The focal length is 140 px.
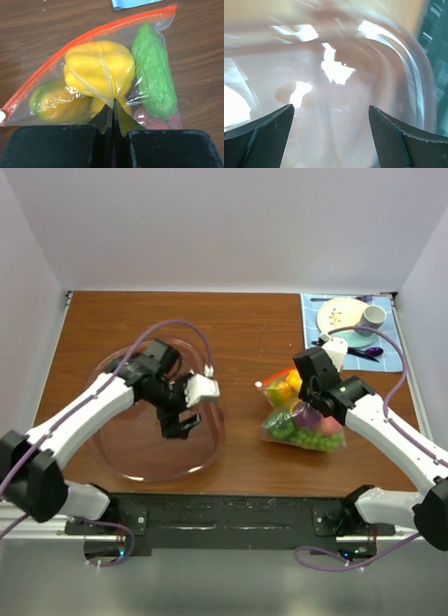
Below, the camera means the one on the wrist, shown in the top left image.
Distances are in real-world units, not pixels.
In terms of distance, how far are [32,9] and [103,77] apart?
259 mm

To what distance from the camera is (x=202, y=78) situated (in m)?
0.279

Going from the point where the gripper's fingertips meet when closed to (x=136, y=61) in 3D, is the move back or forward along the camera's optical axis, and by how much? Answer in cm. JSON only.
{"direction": "forward", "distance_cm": 1.9}

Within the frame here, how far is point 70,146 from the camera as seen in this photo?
0.031 meters

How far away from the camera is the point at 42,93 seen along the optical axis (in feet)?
0.519

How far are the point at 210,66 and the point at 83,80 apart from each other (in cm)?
26.3

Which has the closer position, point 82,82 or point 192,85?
point 82,82

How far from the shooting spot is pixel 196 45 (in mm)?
276

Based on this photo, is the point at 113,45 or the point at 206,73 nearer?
the point at 113,45

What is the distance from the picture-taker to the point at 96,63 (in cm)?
15.2

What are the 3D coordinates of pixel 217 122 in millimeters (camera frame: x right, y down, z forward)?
(213, 74, 283)

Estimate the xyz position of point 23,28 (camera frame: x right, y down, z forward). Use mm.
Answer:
(-196, -124, 291)

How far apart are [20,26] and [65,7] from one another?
0.349ft

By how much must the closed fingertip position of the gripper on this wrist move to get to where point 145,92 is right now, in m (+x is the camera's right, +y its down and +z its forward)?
(0.039, -0.010, 0.021)

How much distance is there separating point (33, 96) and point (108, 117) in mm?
112

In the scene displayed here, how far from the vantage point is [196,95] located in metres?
0.281

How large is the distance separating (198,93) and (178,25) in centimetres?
14.6

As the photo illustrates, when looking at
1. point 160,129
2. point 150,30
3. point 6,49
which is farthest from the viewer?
point 6,49

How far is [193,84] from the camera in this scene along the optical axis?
0.280 metres

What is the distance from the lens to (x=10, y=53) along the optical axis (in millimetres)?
295

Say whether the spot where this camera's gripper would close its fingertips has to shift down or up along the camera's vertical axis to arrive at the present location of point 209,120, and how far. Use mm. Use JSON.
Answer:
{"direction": "down", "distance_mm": 53}

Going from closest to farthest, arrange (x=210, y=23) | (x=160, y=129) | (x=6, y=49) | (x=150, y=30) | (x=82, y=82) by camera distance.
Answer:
(x=160, y=129) < (x=82, y=82) < (x=150, y=30) < (x=210, y=23) < (x=6, y=49)

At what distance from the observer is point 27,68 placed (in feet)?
0.969

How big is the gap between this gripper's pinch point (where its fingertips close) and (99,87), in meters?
0.023

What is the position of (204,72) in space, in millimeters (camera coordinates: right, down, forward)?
(182, -27, 278)

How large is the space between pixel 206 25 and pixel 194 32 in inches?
1.08

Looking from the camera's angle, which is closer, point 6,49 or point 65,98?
point 65,98
